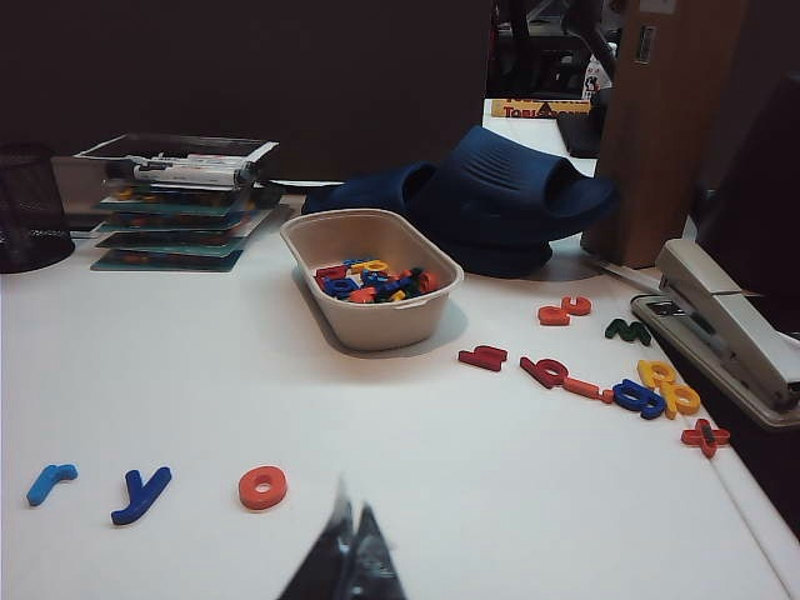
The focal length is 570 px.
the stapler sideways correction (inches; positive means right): 8.6
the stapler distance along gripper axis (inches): 10.0
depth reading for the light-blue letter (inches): 11.8
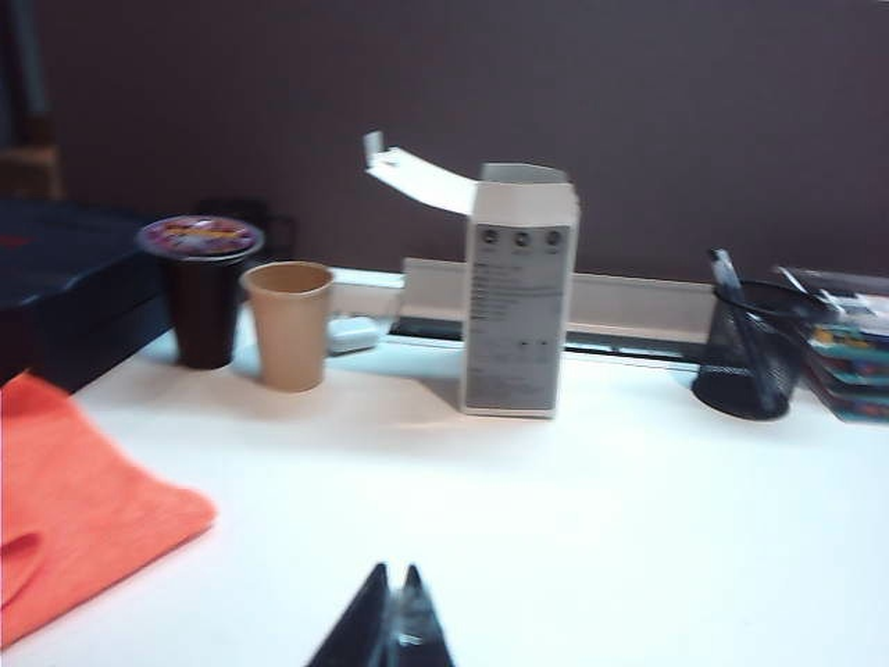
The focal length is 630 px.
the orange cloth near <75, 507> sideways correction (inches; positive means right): -8.6
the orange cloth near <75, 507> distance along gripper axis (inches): 8.4
